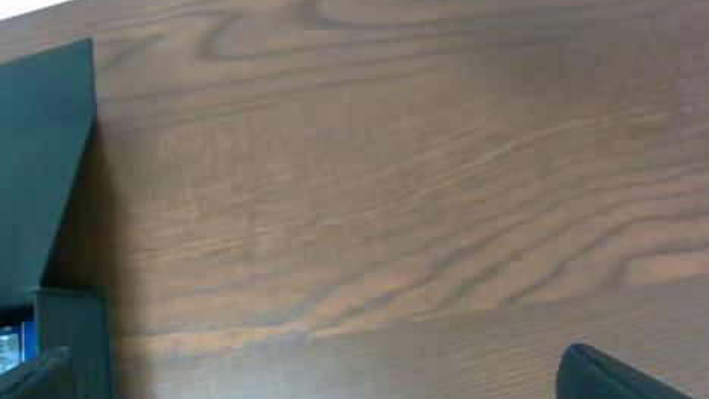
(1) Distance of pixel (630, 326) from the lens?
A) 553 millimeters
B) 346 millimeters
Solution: B
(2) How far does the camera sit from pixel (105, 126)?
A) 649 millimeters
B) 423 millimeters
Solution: B
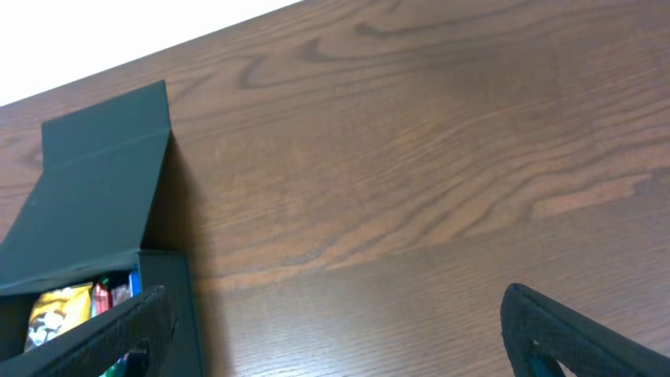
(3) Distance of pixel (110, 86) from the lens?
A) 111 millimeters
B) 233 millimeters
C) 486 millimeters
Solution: C
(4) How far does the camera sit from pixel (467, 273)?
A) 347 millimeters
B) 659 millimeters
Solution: A
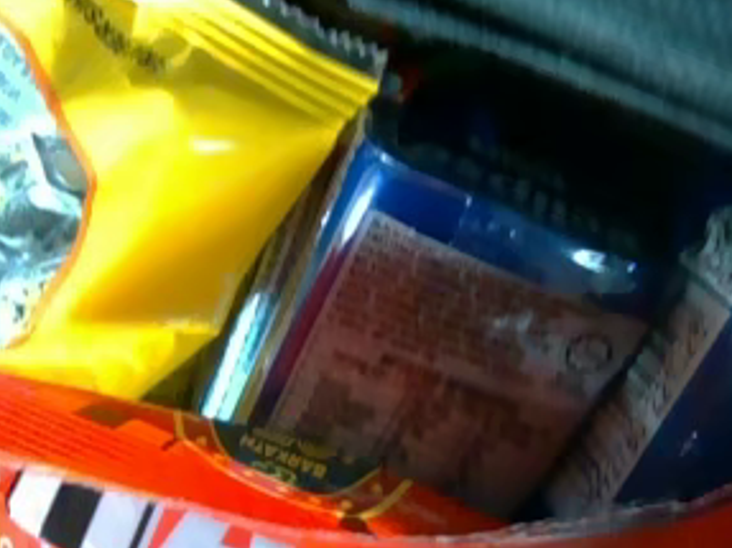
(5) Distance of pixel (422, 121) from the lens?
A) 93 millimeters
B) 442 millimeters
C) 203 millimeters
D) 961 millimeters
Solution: A
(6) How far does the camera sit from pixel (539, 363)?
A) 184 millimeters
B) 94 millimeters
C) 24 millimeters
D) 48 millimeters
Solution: B
